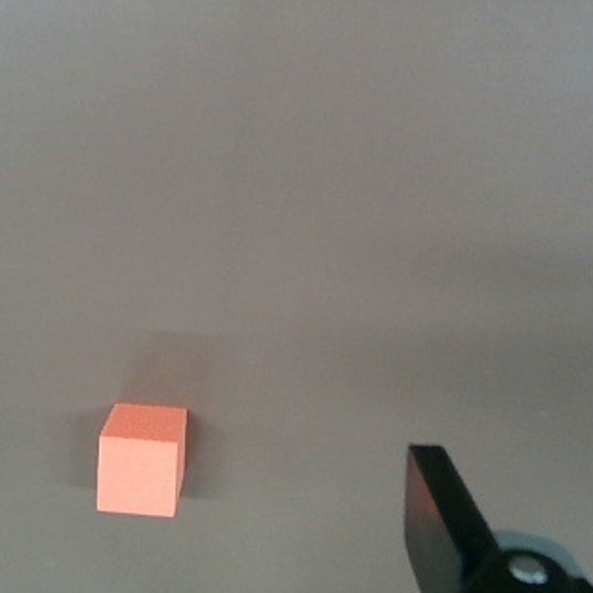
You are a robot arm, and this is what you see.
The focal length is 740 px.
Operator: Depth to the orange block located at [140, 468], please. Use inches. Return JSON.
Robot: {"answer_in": 22.0}
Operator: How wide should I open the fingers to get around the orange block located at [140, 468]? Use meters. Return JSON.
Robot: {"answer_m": 0.064}
